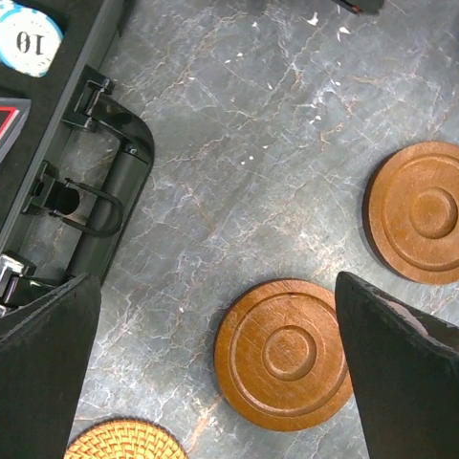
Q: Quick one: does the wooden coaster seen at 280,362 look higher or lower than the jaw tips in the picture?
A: lower
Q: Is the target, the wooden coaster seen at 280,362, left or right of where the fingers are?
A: right
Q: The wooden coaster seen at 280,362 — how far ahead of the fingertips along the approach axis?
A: roughly 3.6 cm
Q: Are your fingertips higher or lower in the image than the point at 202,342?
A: higher
